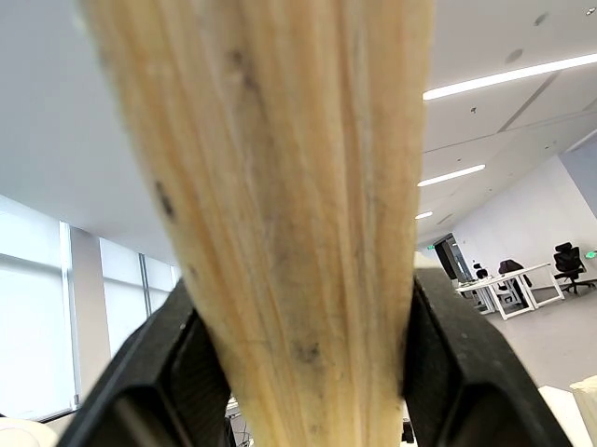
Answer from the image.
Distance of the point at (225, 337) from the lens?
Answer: 6.2 cm
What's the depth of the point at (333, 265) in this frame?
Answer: 5.6 cm
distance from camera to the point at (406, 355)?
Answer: 6.8 cm
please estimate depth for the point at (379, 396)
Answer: 7.2 cm
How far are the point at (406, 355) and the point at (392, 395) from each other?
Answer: 1.3 cm
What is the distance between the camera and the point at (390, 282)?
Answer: 5.9 cm
